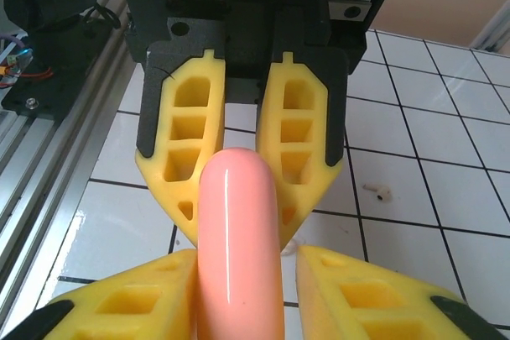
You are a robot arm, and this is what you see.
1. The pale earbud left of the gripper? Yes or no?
No
